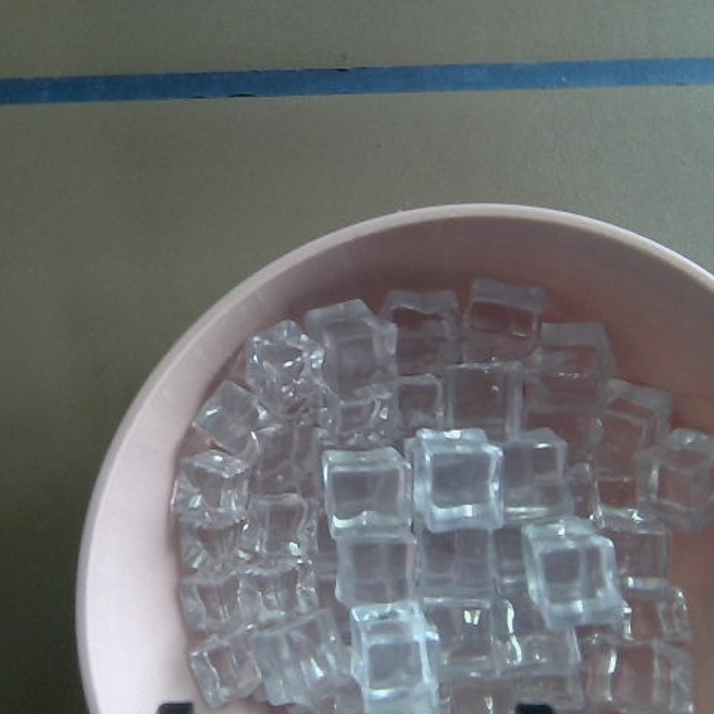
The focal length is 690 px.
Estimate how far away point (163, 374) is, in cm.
17.3
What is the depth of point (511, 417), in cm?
21.9
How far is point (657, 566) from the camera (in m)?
0.22
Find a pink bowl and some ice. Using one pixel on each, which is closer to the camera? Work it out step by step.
Pink bowl: pixel (684, 335), depth ≈ 19.3 cm
Ice: pixel (687, 477), depth ≈ 21.3 cm
Comparison: 19.3 < 21.3
Answer: pink bowl
